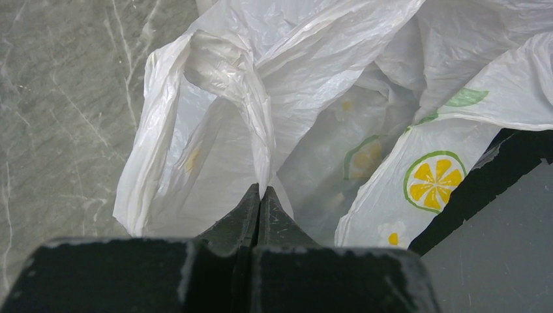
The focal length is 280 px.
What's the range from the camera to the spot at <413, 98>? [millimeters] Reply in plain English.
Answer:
The spot at <413, 98> sits 336 mm from the camera.
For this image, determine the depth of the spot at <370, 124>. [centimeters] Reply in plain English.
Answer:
The distance between the lens and the spot at <370, 124> is 33.7 cm.
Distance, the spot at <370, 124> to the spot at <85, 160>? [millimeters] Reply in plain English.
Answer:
Taking depth into account, the spot at <370, 124> and the spot at <85, 160> are 321 mm apart.
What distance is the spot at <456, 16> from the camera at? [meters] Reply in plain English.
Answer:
The estimated depth of the spot at <456, 16> from the camera is 0.226 m.
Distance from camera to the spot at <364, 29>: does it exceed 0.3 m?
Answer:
No
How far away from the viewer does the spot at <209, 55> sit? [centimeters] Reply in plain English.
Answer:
The z-distance from the camera to the spot at <209, 55> is 11.2 cm.
